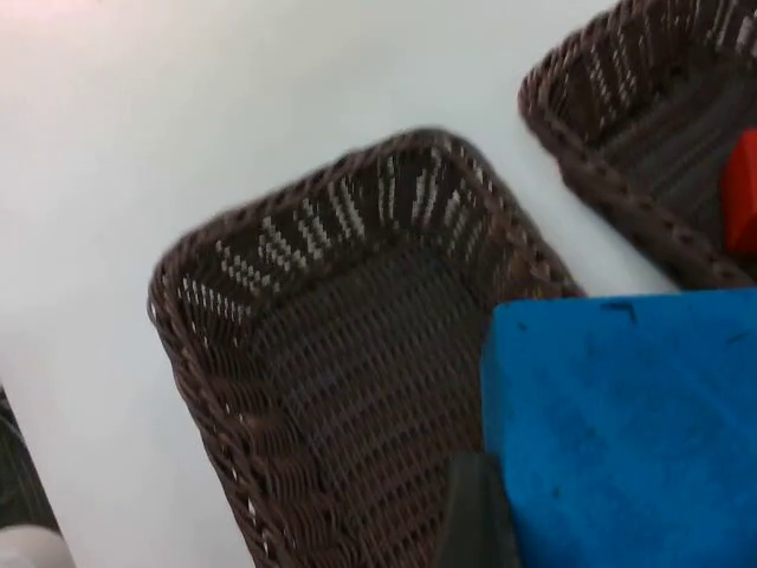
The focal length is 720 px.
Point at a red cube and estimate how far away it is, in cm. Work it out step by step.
Pixel: (739, 178)
Edges: (738, 141), (738, 253)
Size in the image = 253 − 141 = 112 px
Actual size ≈ 6.0 cm
Depth = focal length × actual size / size in the image = 720 × 6.0 / 112 = 38.6 cm
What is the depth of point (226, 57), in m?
0.506
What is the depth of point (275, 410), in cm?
38.0
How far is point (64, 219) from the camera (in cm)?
46.1
